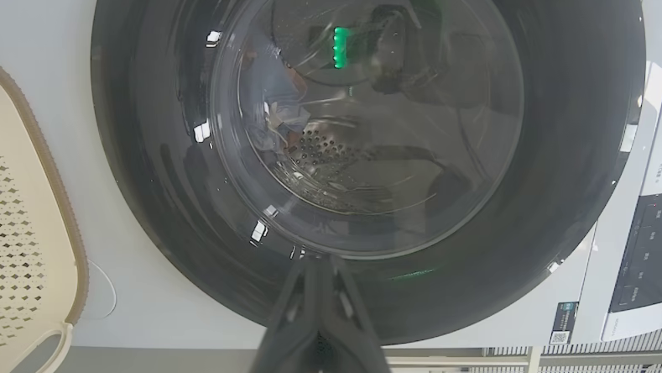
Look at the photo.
please estimate depth for the door seen at <146, 68>
Answer in inches. No need to be exact.
about 15 inches
Find the distance between point <198, 318> and point <374, 195>. Answer in inches. No need to be exact.
about 12 inches
What distance is point <659, 101> from the camera at? Answer in inches. No need to be exact.
about 16 inches
